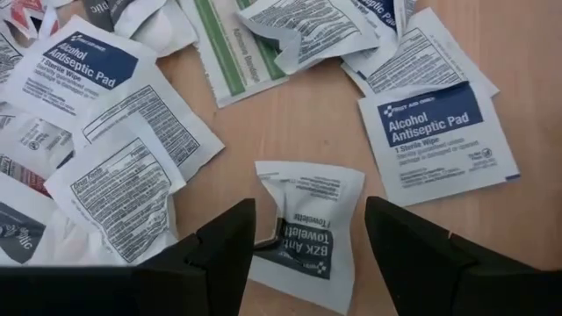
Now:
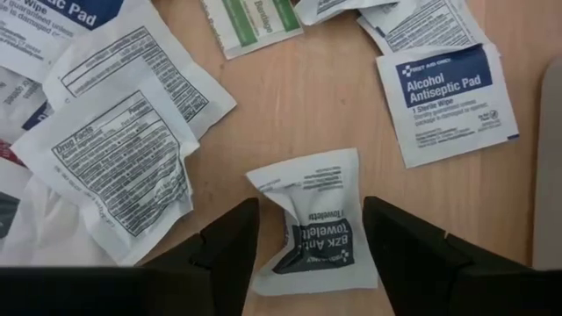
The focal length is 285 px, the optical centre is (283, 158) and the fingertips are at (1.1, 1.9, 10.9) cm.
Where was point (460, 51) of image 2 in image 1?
[444, 89]
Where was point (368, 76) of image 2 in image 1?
[352, 119]
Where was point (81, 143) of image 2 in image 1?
[92, 181]
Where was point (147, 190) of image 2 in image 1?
[141, 222]
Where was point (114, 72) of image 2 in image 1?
[122, 123]
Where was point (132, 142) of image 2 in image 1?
[130, 180]
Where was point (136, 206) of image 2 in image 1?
[130, 236]
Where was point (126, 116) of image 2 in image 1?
[128, 158]
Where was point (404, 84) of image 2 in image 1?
[386, 124]
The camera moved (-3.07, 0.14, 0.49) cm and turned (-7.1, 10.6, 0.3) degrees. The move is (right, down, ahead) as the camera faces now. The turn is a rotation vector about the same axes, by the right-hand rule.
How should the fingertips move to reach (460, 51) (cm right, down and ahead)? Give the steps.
Same point in image 1: (444, 89)
Lens distortion: small
Without the rotation = (444, 89) rotated by (7.1, -10.6, -0.3) degrees = (384, 57)
Disparity in x = 384 - 460 = -76 px
Pixels from centre = 384 - 283 = 101 px
Depth = (focal length * move right - pixels from centre * move ahead) / disparity = (285 * (-3.07) - 101 * 0.49) / (-76) = (-874.95 - 49.49) / (-76) = -924.44 / (-76) = 12.2 cm
Right of the camera: about 7.7 cm
Down from the camera: about -4.7 cm
From the fingertips = (right, down, depth) - fingertips = (7.7, -4.7, 12.2) - (1.1, 1.9, 10.9) = (6.6, -6.6, 1.3) cm
If I closed now, would that point be between the fingertips? no
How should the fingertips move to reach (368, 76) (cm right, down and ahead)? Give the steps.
Same point in image 1: (352, 119)
Lens distortion: small
Without the rotation = (352, 119) rotated by (7.1, -10.6, -0.3) degrees = (299, 83)
Disparity in x = 299 - 368 = -69 px
Pixels from centre = 299 - 283 = 16 px
Depth = (focal length * move right - pixels from centre * move ahead) / disparity = (285 * (-3.07) - 16 * 0.49) / (-69) = (-874.95 - 7.84) / (-69) = -882.79 / (-69) = 12.8 cm
Right of the camera = (x - centre x) * depth / focal length = (368 - 283) * 12.8 / 285 = 3.8 cm
Down from the camera = (y - centre y) * depth / focal length = (76 - 158) * 12.8 / 285 = -3.7 cm
From the fingertips = (right, down, depth) - fingertips = (3.8, -3.7, 12.8) - (1.1, 1.9, 10.9) = (2.7, -5.6, 1.9) cm
If I closed now, would that point be between the fingertips? no
